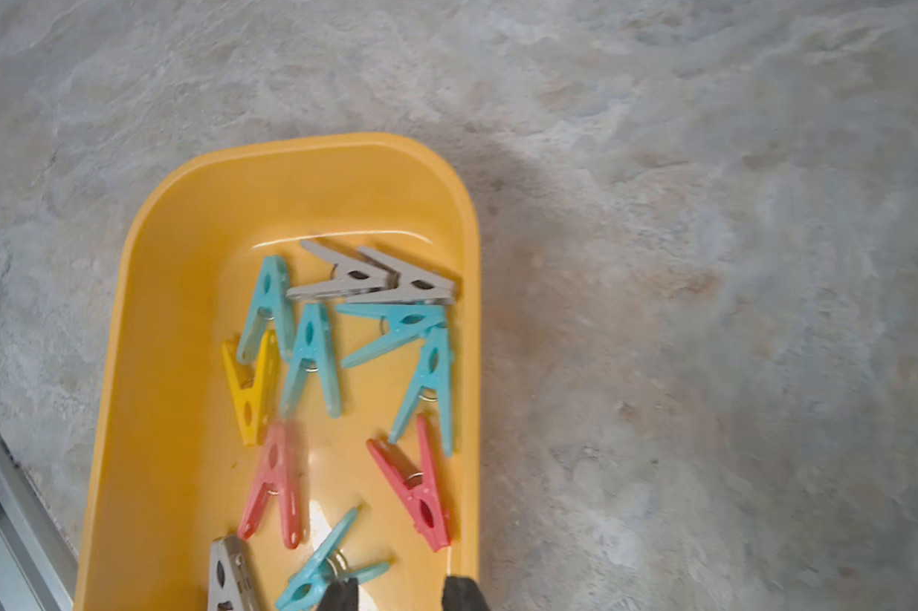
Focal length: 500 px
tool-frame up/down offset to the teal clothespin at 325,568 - 11.7cm down
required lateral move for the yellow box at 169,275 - Left
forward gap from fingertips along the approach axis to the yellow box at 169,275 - 16.8cm
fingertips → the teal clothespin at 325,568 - 15.7cm
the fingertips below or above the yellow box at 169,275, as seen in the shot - Below
